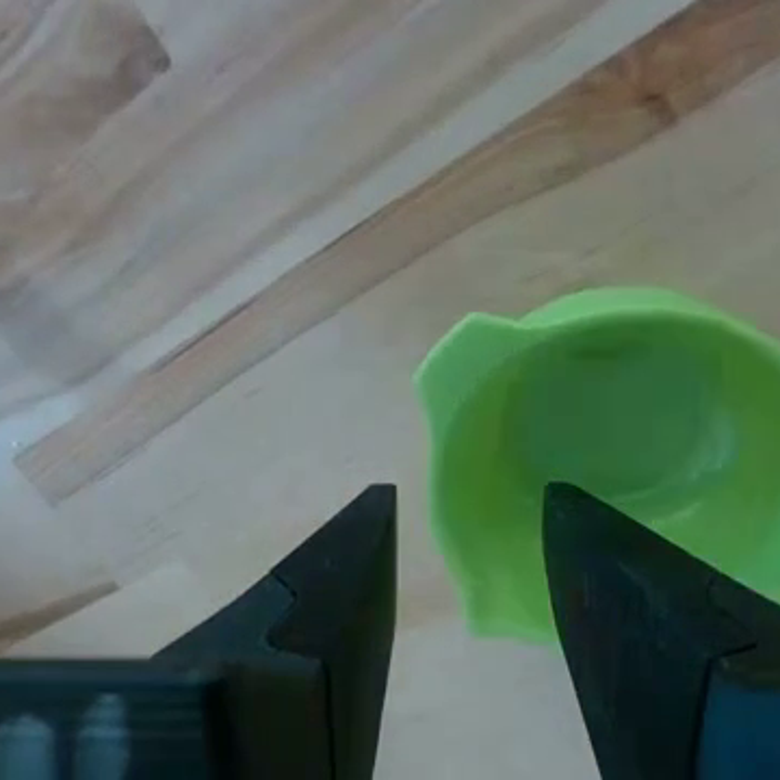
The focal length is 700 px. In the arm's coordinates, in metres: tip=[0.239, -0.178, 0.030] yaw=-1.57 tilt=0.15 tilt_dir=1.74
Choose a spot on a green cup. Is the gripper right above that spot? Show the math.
Green cup: at (668, 477)
Spot straight below the gripper: (485, 465)
Error right in the image ≈ 0.035 m
Error up in the image ≈ -0.007 m
Image right, in the arm's axes = (cos(yaw), sin(yaw)) = (cos(-1.57), sin(-1.57)) = (0.001, -1.000)
Image up, in the arm's axes = (-sin(yaw), cos(yaw)) = (1.000, 0.001)
Move = error right × image right + error up × image up = 0.035 × (0.001, -1.000) + (-0.007) × (1.000, 0.001) = (-0.007, -0.035) m
Goal = tip + move = (0.239, -0.178) + (-0.007, -0.035) = (0.232, -0.213) m
Length of the move = √((-0.007)² + (-0.035)²) = 0.036 m
Lined up (within 0.02 m)? 0.036 ≥ 0.02, so no
